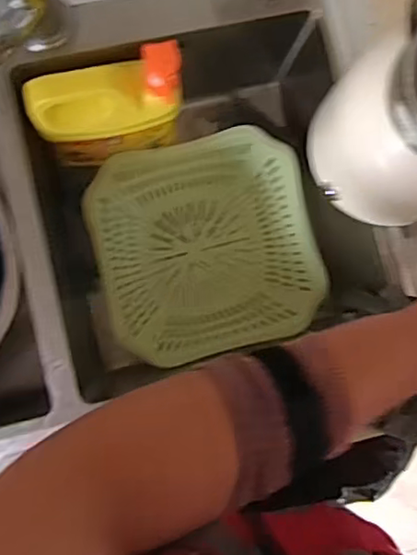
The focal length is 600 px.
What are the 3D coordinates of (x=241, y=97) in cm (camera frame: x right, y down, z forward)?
(4.3, -23.4, 76.9)

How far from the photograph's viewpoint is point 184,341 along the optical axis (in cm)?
71.3

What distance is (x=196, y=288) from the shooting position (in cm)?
76.3

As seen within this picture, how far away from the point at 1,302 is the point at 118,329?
0.431ft

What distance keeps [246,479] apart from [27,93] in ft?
1.325

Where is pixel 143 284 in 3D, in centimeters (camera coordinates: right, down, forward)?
(-8.1, 0.8, 74.6)

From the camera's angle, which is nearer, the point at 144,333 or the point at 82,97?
the point at 82,97

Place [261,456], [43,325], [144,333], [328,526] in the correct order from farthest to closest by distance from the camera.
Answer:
1. [144,333]
2. [43,325]
3. [328,526]
4. [261,456]

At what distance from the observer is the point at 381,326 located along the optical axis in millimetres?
369

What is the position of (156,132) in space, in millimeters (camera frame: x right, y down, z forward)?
(-57, -158, 650)

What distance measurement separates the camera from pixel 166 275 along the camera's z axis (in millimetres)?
758

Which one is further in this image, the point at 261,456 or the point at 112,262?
the point at 112,262

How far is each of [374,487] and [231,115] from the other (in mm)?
760

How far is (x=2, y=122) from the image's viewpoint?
1.792ft

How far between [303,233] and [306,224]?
0.012 m

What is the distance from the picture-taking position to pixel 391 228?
0.595m

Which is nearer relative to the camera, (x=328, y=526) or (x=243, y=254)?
(x=328, y=526)

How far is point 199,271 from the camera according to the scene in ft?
2.507

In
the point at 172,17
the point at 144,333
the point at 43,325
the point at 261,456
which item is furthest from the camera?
the point at 144,333

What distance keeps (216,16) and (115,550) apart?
540 mm

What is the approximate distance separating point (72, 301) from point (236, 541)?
14.89 inches

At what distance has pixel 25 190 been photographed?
1.861 ft

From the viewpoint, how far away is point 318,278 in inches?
28.10
